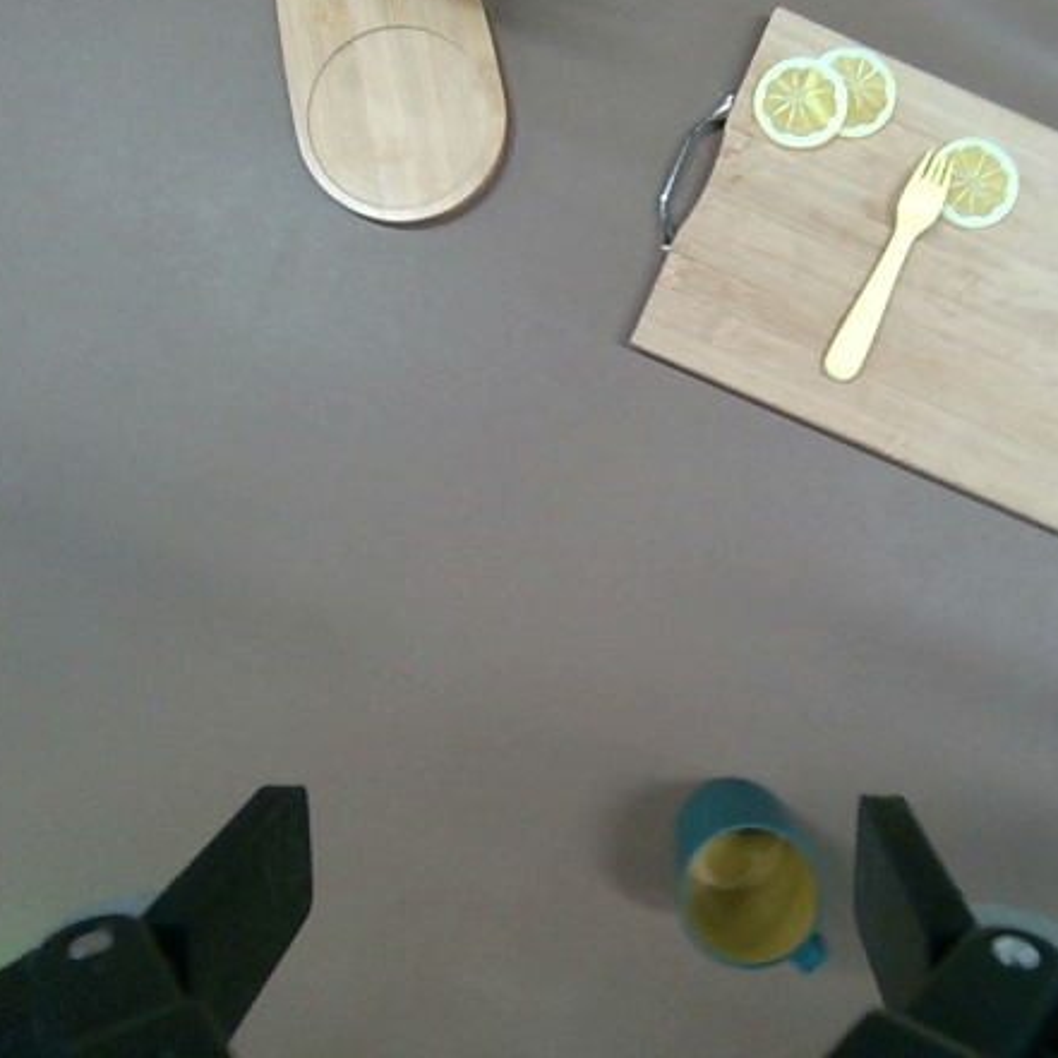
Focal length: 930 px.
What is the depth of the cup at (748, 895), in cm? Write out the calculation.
True size ~ 11.7 cm
Edges: (737, 777), (756, 968)
Size in pixels = sqrt((756 - 737)**2 + (968 - 777)**2) = 192 px
Distance from the camera = focal length * true size / size in pixels = 930 * 11.7 / 192 = 56.7 cm
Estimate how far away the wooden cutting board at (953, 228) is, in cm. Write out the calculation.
True size ~ 23.6 cm
Edges: (860, 444), (1004, 112)
Size in pixels = sqrt((1004 - 860)**2 + (444 - 112)**2) = 362 px
Distance from the camera = focal length * true size / size in pixels = 930 * 23.6 / 362 = 60.6 cm
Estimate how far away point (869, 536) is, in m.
0.615
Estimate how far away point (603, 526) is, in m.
0.613
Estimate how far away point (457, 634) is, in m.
0.611
